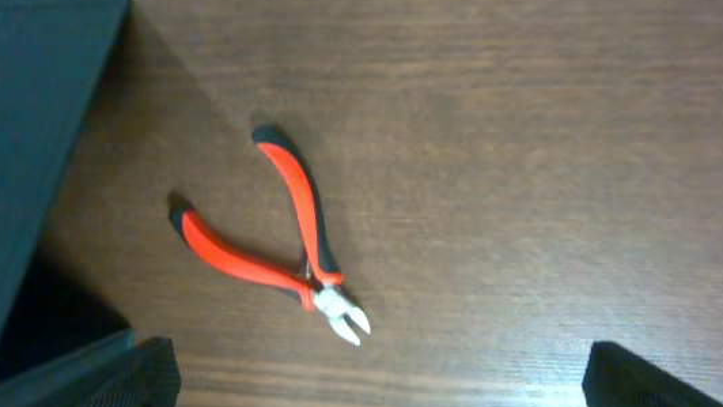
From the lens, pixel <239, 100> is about 0.222 metres away.
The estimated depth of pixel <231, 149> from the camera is 0.223 metres.
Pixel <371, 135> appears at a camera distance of 0.216 metres.
